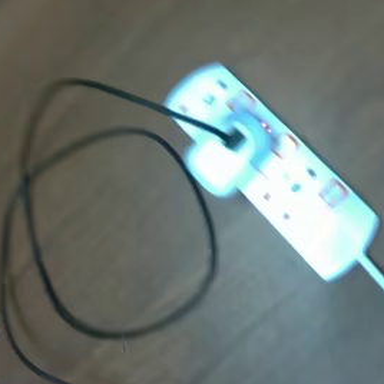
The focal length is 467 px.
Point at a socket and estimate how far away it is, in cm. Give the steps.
Location: (288, 181)
Edge pixels: (277, 231), (335, 172)
Size in the image = √((335 − 277)² + (231 − 172)²) = 83 px
Physical size ≈ 6.8 cm
Distance from the camera = focal length × physical size ÷ size in the image = 467 × 6.8 ÷ 83 = 38.3 cm
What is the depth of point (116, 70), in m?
0.474
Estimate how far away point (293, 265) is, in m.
0.395
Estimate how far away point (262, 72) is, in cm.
42.6
